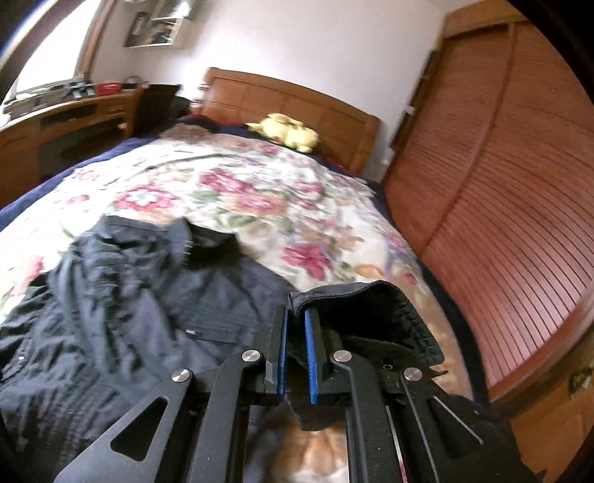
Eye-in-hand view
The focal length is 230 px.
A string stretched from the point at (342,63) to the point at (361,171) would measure 0.91m.
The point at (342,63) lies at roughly 1.30m from the camera.
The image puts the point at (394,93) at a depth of 1.40m.
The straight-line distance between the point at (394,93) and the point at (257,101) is 1.07m.
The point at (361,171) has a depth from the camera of 1.76m.
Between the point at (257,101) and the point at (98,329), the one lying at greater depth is the point at (257,101).
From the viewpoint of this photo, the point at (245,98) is 1.44m away.
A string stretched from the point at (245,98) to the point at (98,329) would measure 1.73m.
